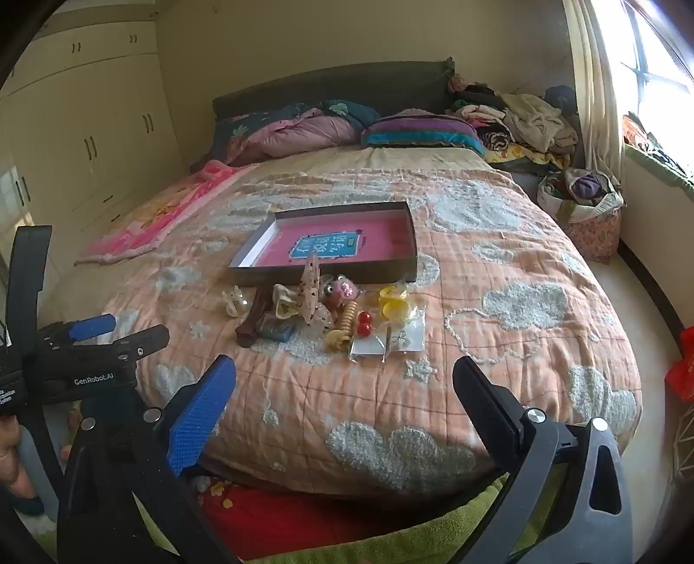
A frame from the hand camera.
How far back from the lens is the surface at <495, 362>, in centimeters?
26.0 centimeters.

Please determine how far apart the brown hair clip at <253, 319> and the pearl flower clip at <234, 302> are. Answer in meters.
0.049 meters.

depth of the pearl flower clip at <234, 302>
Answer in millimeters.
377 millimeters.

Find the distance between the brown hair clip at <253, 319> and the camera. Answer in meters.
0.356 meters.

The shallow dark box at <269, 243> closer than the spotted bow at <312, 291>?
Nope.

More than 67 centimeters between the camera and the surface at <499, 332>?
Nope.

